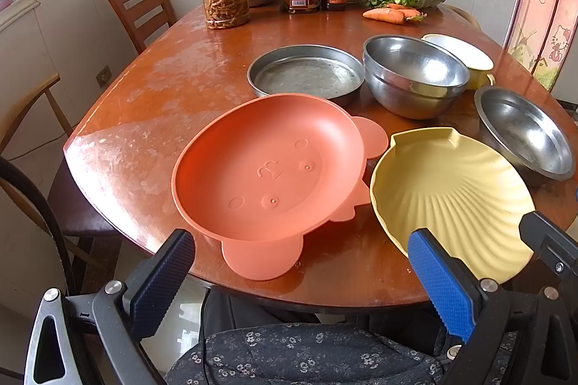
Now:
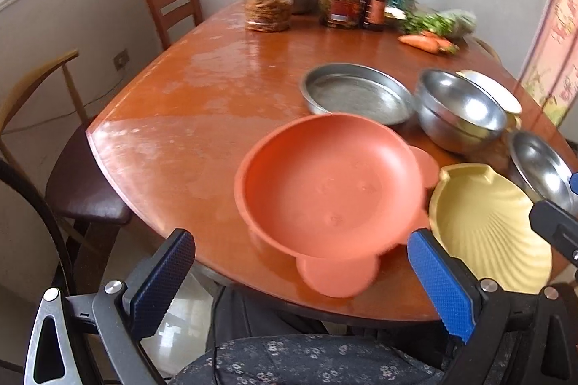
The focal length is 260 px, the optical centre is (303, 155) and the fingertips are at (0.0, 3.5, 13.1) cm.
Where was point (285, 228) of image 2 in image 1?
[220, 215]
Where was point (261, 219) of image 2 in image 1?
[191, 209]
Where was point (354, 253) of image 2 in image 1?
[285, 233]
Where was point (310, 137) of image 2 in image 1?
[249, 123]
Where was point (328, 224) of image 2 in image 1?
[265, 208]
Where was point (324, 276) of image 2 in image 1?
[248, 259]
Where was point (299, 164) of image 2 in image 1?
[238, 151]
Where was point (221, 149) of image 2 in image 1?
[171, 146]
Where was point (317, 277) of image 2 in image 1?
[238, 260]
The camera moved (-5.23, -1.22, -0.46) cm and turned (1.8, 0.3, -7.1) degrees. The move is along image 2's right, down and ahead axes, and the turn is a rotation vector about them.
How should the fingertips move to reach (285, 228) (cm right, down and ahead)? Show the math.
Match in image 1: (220, 215)
Lens distortion: small
Corrected for the turn = (220, 215) rotated by (-1.8, -0.3, 7.1) degrees = (211, 213)
Shift in x = 211 - 285 = -74 px
Pixels from centre = 211 - 303 = -92 px
Depth = (focal length * move right - pixels from centre * move ahead) / shift = (260 * (-5.23) - (-92) * (-0.46)) / (-74) = (-1359.8 - 42.32) / (-74) = -1402.12 / (-74) = 18.9 cm
Right of the camera = (x - centre x) * depth / focal length = (285 - 303) * 18.9 / 260 = -1.3 cm
Down from the camera = (y - centre y) * depth / focal length = (228 - 155) * 18.9 / 260 = 5.3 cm
From the fingertips = (right, down, depth) - fingertips = (-1.3, 5.3, 18.9) - (0.0, 3.5, 13.1) = (-1.3, 1.8, 5.8) cm
Between the fingers? no
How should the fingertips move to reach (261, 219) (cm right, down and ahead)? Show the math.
Match in image 1: (191, 209)
Lens distortion: too large to triangulate
Depth by eye ≈ 17.2 cm
Right of the camera ≈ -2.9 cm
Down from the camera ≈ 4.4 cm
From the fingertips = (right, down, depth) - fingertips = (-2.9, 4.4, 17.2) - (0.0, 3.5, 13.1) = (-2.9, 0.9, 4.1) cm
Between the fingers? no
